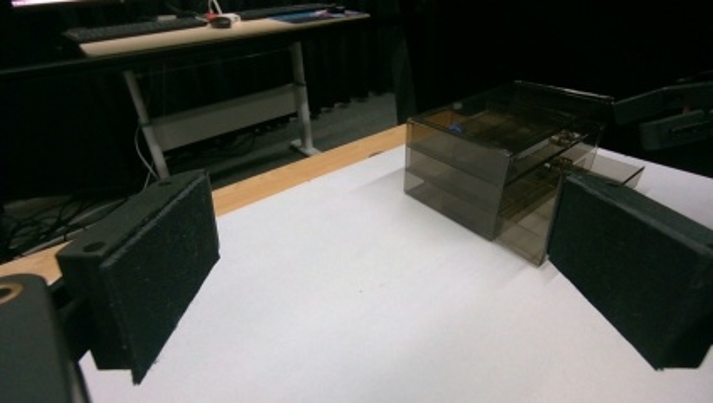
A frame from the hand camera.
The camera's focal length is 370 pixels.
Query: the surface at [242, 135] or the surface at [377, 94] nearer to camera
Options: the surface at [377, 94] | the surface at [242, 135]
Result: the surface at [242, 135]
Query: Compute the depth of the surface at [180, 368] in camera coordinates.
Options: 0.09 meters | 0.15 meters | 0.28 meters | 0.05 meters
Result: 0.28 meters
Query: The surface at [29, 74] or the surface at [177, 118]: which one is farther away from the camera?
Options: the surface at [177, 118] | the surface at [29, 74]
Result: the surface at [177, 118]
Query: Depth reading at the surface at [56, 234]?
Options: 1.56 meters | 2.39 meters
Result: 1.56 meters
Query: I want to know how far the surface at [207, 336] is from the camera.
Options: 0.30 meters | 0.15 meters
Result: 0.30 meters
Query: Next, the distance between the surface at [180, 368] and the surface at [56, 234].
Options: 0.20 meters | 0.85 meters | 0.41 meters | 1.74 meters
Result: 1.74 meters
